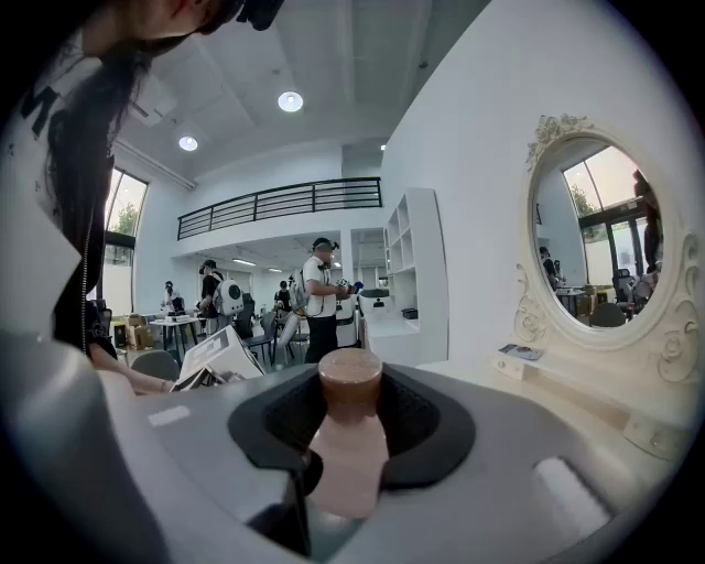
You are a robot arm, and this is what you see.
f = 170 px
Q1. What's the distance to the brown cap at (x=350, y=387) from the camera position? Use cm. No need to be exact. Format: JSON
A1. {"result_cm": 8}

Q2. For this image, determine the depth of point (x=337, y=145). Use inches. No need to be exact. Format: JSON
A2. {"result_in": 149}

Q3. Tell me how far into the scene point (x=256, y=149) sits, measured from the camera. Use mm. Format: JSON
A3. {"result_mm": 3502}

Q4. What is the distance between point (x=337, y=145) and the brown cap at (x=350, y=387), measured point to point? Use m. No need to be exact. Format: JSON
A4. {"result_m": 5.27}

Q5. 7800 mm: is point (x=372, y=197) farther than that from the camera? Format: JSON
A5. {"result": false}

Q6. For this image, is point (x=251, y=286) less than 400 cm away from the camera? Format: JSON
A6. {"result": false}

